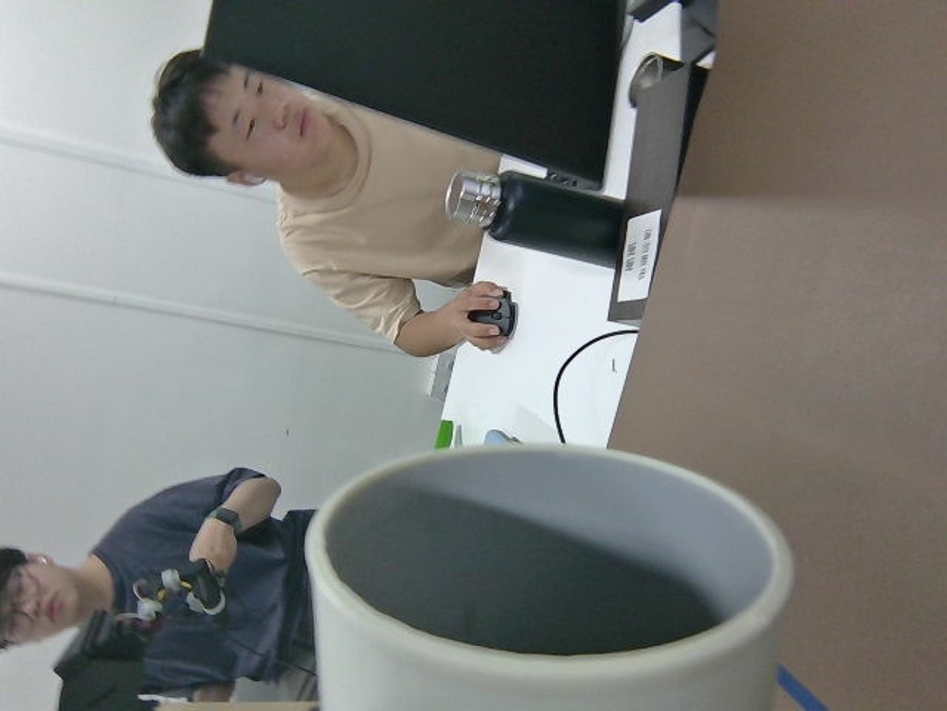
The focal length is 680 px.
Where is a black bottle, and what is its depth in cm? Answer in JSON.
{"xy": [527, 211], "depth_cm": 63.1}
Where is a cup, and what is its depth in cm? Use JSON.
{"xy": [527, 576], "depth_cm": 15.6}
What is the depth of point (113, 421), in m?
2.185
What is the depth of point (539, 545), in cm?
15.6
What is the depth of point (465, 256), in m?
1.349
